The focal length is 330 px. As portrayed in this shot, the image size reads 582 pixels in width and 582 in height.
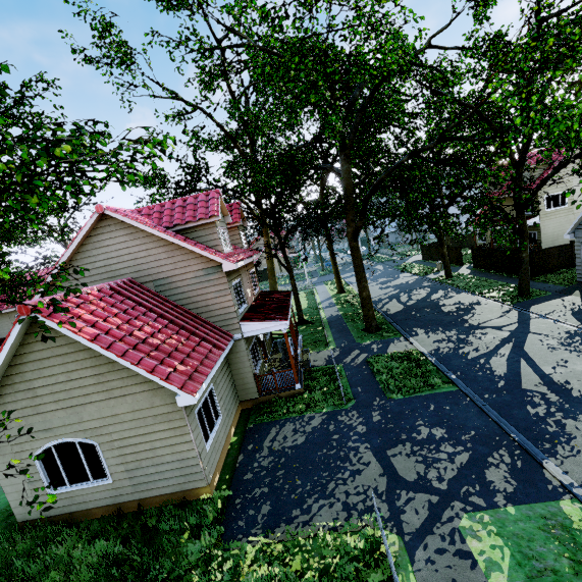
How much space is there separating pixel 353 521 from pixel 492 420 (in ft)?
19.0

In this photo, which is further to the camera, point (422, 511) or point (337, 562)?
point (422, 511)

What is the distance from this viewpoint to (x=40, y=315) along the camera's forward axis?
8.36 metres

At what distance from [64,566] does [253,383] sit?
788cm

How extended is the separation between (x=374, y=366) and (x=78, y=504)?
12.3 metres

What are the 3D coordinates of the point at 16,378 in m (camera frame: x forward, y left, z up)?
(8.97, 7.52, -2.43)

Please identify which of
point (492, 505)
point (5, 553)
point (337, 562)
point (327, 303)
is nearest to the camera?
point (337, 562)

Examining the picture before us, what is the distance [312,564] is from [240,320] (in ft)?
29.0

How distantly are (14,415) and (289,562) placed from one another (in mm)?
8421

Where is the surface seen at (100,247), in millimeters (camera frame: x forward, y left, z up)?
(13360, 7687, 1727)

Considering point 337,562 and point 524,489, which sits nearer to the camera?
point 337,562

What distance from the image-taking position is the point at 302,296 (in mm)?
38801

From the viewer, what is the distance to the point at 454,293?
25828 mm

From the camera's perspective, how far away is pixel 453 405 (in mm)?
11366

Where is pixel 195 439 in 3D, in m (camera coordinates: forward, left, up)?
(9.18, 2.73, -4.27)

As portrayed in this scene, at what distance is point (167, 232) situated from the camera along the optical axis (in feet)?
42.7

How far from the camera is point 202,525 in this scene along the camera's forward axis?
8.69 meters

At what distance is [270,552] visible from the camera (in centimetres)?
719

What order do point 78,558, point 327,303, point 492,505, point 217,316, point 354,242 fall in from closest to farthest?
point 492,505 → point 78,558 → point 217,316 → point 354,242 → point 327,303

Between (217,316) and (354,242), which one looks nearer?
(217,316)

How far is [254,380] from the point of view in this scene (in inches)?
556

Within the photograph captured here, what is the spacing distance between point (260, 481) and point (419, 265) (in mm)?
37458

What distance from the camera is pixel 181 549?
7.66m
